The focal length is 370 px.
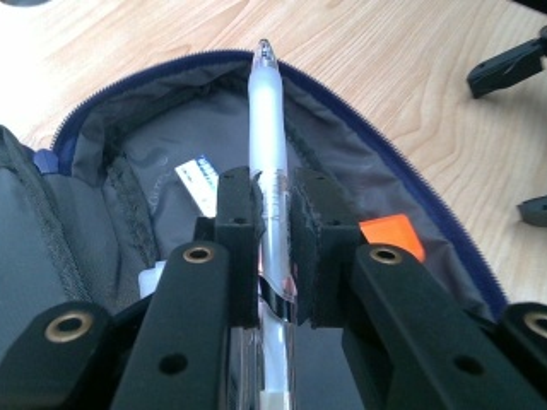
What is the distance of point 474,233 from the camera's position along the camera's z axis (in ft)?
0.69

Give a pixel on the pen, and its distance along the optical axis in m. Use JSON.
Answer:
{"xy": [267, 128], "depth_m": 0.116}

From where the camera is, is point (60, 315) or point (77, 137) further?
point (77, 137)

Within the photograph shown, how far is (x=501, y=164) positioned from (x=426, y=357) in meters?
0.23

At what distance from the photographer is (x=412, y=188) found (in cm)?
18.8

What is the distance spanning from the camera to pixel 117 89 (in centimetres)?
17.3

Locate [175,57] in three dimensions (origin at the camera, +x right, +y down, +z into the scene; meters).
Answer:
(-0.067, -0.100, 0.246)

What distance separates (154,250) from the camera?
0.17 m

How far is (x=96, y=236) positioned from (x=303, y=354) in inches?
4.04

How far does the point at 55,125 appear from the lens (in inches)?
8.16

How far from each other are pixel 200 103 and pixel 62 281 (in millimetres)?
121

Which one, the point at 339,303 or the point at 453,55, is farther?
the point at 453,55

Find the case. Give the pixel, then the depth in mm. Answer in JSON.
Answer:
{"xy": [366, 178], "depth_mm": 194}

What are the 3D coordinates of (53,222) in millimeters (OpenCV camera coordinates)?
(-87, 7, 141)

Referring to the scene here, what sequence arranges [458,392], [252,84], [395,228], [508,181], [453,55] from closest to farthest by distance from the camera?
[458,392]
[252,84]
[395,228]
[508,181]
[453,55]

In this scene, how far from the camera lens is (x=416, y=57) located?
0.28 m

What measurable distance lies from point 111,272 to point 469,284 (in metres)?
0.15

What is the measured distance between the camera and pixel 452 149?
0.24 meters

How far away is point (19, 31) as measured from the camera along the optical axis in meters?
0.24
